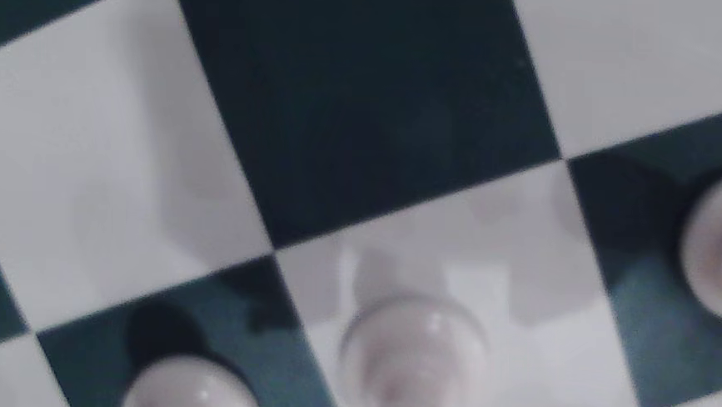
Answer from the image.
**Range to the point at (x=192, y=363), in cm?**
13.0cm.

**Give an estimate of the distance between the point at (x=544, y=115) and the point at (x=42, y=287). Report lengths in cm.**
6.9cm.

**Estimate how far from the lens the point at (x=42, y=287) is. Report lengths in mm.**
132mm.

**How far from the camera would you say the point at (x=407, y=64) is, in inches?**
4.7in.

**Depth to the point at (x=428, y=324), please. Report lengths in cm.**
12.4cm.

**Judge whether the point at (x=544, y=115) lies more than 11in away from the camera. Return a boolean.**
False

